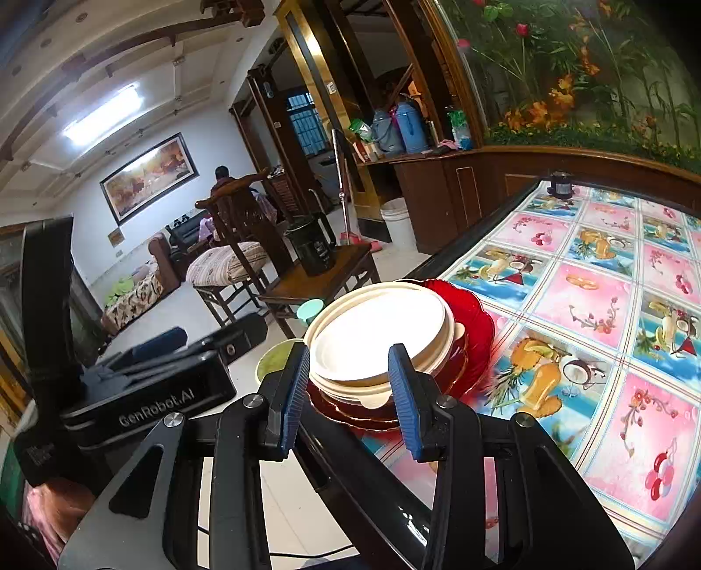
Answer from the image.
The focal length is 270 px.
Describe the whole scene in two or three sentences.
A black gripper reaches toward stacked dishes on a table covered with a bright fruit-and-flower pattern. Behind it are wooden chairs, a person, a sofa and a framed picture on a white wall. A wooden counter holding a blue container and other items stands beside a decorative panel of flowers and plants.

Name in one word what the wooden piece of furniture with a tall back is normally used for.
Sitting

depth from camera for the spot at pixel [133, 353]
0.14 m

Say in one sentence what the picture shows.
A black gripper is held near a stack of pale and red dishes at the edge of a table with a colorful patterned cover in a home.

